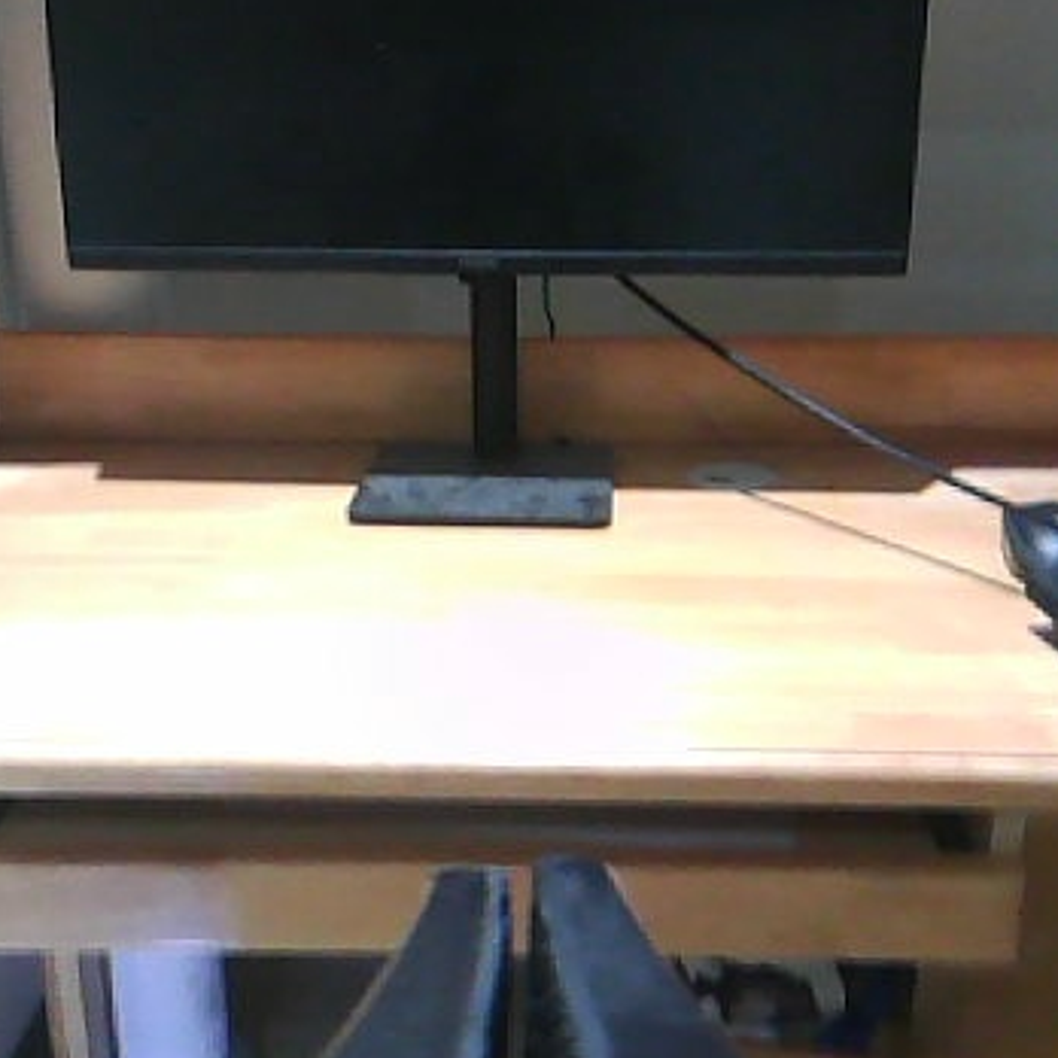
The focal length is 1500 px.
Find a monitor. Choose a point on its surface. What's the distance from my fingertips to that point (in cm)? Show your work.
Where the fingertips would meet: at (525, 974), depth: about 12.0 cm
Monitor: at (490, 86), depth: about 92.9 cm
Ahead = object depth - fingertip depth = 92.9 - 12.0 = 80.9 cm
Right of the fingertips: about -2.1 cm
Down from the fingertips: about -34.5 cm
Straight-line distance = sqrt(ahead^2 + right^2 + down^2) = sqrt(80.9^2 + (-2.1)^2 + (-34.5)^2) = 88.0 cm
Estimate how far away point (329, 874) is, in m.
0.702
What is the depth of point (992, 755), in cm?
67.5
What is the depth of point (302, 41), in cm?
92.0
